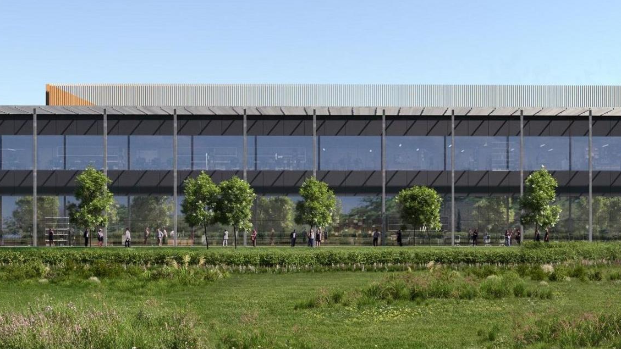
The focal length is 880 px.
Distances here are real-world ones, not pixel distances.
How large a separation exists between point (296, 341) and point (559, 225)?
41.5 meters

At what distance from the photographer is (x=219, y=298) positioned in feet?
59.7

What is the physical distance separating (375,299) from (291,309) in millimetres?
2127

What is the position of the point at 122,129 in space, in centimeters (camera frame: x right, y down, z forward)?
(-1067, -256, 5067)

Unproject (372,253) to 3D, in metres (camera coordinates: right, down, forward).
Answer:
(2.15, 2.70, 30.05)

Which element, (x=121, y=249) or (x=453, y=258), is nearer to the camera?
(x=453, y=258)

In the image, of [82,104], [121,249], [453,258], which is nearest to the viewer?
[453,258]

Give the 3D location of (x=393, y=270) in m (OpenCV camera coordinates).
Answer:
(2.44, 2.81, 25.54)

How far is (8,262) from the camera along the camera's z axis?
1112 inches

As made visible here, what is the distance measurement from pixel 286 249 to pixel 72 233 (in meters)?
18.3

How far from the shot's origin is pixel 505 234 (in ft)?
162

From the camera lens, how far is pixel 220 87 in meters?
58.8

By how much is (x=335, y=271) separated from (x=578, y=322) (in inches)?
559

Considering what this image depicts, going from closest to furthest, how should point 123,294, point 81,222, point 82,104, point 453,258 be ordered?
1. point 123,294
2. point 453,258
3. point 81,222
4. point 82,104

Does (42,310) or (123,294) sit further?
(123,294)

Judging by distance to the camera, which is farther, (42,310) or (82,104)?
(82,104)

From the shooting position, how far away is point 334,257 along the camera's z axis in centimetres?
2767

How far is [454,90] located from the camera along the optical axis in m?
57.9

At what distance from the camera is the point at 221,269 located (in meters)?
25.6

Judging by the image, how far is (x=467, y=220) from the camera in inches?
1975

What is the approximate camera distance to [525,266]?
24.1 metres

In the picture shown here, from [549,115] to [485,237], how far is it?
314 inches

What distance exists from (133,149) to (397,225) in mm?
15692
